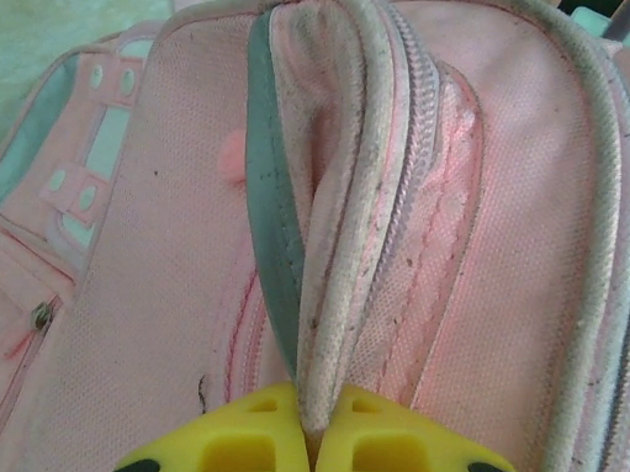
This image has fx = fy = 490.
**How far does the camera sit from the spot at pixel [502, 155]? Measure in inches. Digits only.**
4.4

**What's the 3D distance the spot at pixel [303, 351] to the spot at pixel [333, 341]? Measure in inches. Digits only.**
0.2

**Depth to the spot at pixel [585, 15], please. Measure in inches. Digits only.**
16.2

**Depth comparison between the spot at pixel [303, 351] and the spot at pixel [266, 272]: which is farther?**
spot at pixel [266, 272]

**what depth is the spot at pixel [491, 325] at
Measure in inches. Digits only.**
4.0

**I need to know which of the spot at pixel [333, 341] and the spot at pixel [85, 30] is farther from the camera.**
spot at pixel [85, 30]

